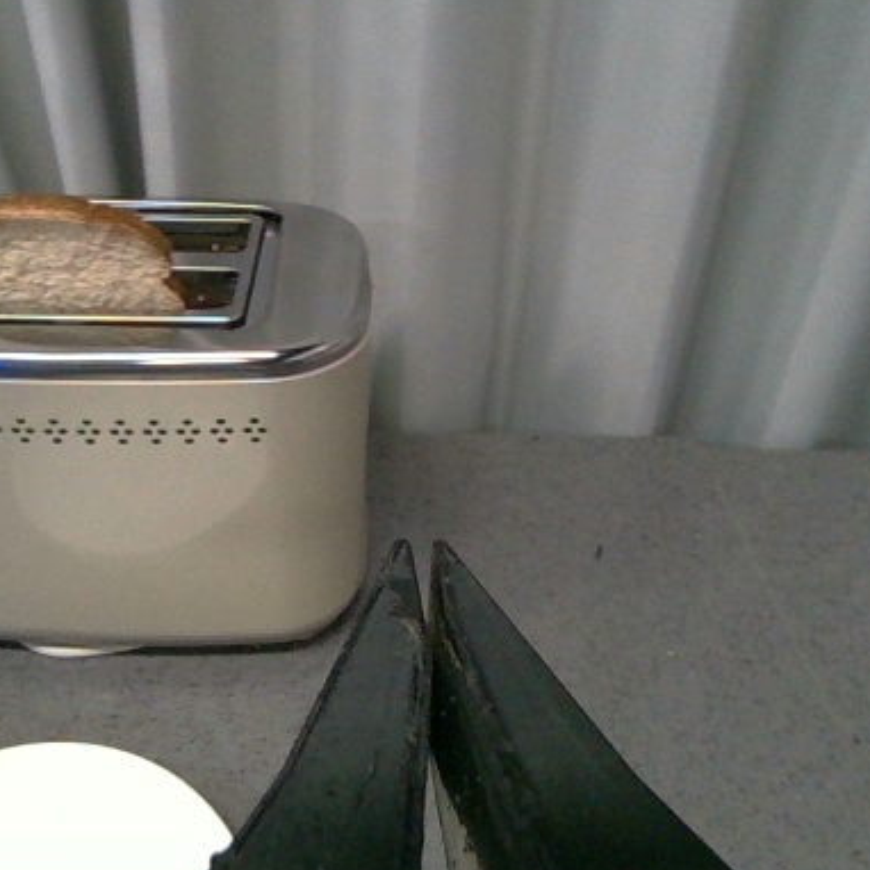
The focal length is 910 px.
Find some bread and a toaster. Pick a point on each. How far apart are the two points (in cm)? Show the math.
Bread: pixel (19, 253), depth ≈ 36.4 cm
Toaster: pixel (60, 481), depth ≈ 38.3 cm
Offset across the image ≈ 9.5 cm
Depth offset = 38.3 − 36.4 = 1.9 cm
Distance = √(offset across the image² + depth offset²) = √(9.5² + 1.9²) = 9.7 cm
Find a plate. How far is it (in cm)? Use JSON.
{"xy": [39, 818], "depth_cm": 37.7}
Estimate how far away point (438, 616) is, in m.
0.09
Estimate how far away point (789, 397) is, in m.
0.59
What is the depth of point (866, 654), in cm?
45.2
